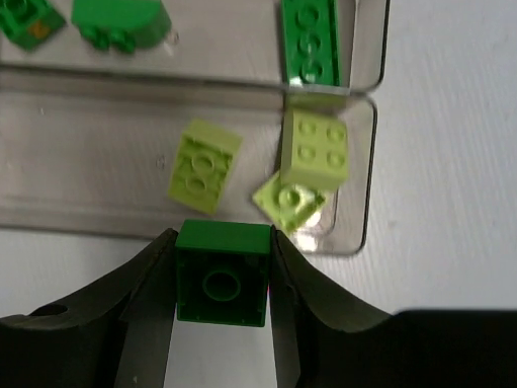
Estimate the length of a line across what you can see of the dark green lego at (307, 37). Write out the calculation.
Physical size: about 3.2 cm
Edges: (284, 39), (338, 35)
Apparent size = sqrt((338 - 284)^2 + (39 - 35)^2) = 54 px
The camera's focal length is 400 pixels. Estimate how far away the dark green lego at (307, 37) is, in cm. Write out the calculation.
Distance from the camera = focal length * physical size / apparent size = 400 * 3.2 / 54 = 23.7 cm
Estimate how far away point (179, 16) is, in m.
0.244
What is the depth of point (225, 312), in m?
0.139
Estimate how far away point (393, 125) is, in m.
0.246
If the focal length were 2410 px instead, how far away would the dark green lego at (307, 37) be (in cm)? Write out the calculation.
Distance from the camera = focal length * physical size / apparent size = 2410 * 3.2 / 54 = 142.8 cm
